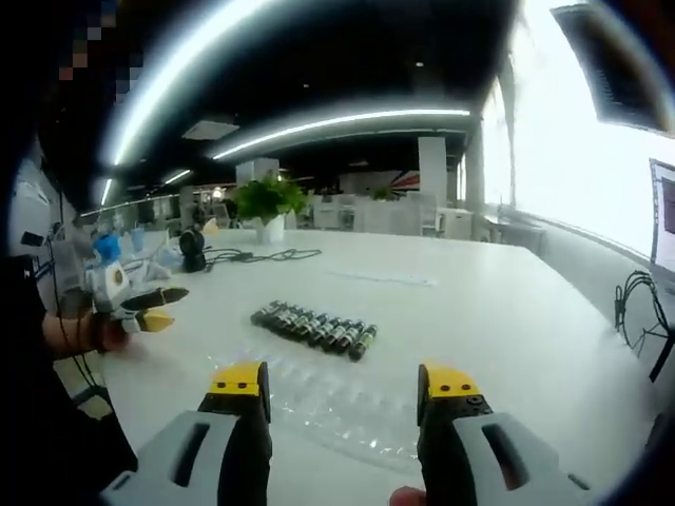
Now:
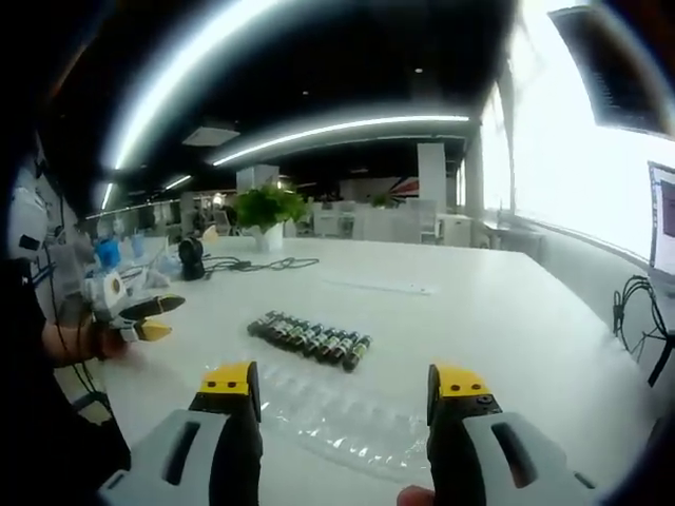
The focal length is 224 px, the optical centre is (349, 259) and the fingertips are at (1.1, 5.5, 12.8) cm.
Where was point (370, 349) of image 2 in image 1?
[376, 339]
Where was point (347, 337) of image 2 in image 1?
[353, 327]
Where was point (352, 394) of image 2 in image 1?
[359, 384]
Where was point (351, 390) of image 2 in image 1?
[357, 380]
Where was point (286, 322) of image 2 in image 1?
[290, 311]
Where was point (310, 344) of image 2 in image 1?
[316, 333]
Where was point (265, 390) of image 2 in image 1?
[272, 385]
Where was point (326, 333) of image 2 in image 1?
[331, 323]
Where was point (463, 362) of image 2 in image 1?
[457, 359]
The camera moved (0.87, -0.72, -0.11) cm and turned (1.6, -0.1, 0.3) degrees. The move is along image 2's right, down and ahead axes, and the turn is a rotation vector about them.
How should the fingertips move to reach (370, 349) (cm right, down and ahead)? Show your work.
Match in image 1: (376, 339)
Lens distortion: small
Corrected for the turn = (376, 339) rotated by (-1.6, 0.1, -0.3) degrees = (377, 346)
Parallax in x = 377 - 370 = 7 px, too small to triangulate
Estimated depth: about 31.3 cm
Right of the camera: about 3.1 cm
Down from the camera: about 13.5 cm
From the fingertips = (right, down, depth) - fingertips = (3.1, 13.5, 31.3) - (1.1, 5.5, 12.8) = (2.0, 8.0, 18.5) cm
If I closed now, would that point be between the fingertips? no
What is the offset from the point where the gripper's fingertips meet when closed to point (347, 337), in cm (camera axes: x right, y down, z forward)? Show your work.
Match in image 1: (353, 327)
Lens distortion: small
Corrected for the turn = (353, 327) rotated by (-1.6, 0.1, -0.3) degrees = (354, 334)
Parallax in x = 354 - 347 = 7 px, too small to triangulate
Estimated depth: about 32.2 cm
Right of the camera: about -0.4 cm
Down from the camera: about 11.9 cm
From the fingertips = (right, down, depth) - fingertips = (-0.4, 11.9, 32.2) - (1.1, 5.5, 12.8) = (-1.5, 6.4, 19.4) cm
If I closed now, would that point be between the fingertips? no
